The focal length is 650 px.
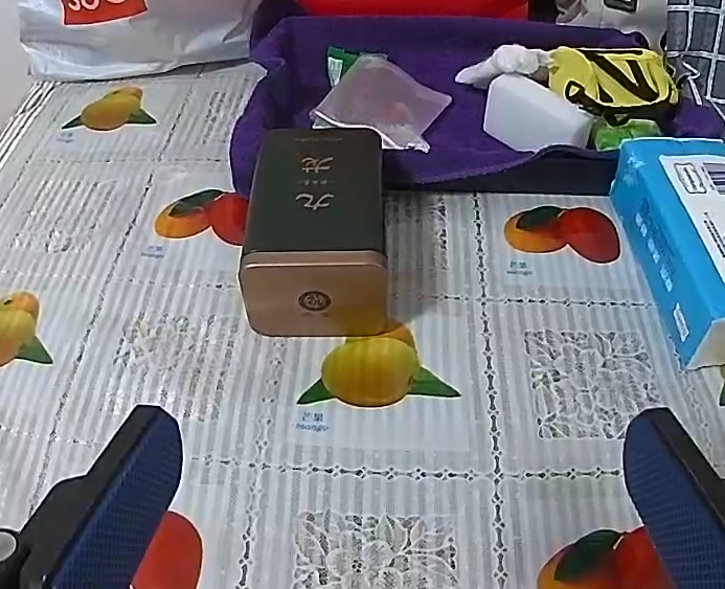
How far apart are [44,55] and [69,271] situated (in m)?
0.280

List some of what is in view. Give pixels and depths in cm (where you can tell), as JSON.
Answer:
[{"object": "yellow-black pouch", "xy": [613, 76], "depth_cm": 46.6}, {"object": "purple towel", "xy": [310, 50], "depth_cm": 55.6}, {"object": "clear plastic pouch", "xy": [380, 105]}, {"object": "fruit-print table", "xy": [393, 458], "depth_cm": 33.0}, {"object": "blue tissue pack", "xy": [712, 249], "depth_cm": 34.4}, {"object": "white block", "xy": [535, 113], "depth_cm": 44.9}]

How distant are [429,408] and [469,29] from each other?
0.384 meters

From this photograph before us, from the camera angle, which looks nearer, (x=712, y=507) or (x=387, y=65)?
(x=712, y=507)

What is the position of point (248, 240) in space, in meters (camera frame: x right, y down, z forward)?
(-0.063, -0.029, 0.348)

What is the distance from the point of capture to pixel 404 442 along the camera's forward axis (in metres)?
0.336

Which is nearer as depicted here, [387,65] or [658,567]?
[658,567]

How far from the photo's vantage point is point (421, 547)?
300 mm

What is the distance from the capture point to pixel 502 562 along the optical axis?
0.964ft

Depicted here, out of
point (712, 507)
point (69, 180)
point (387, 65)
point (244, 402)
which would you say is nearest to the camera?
point (712, 507)

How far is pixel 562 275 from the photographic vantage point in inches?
16.16

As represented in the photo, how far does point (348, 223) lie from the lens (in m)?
0.353

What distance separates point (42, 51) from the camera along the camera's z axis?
54.7 cm

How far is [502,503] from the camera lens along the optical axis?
31.3cm

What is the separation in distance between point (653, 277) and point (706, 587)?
0.346 m

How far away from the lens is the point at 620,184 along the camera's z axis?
0.424 metres

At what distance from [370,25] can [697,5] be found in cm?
30.3

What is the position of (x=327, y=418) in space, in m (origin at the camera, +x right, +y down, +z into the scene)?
(-0.019, 0.067, 0.344)
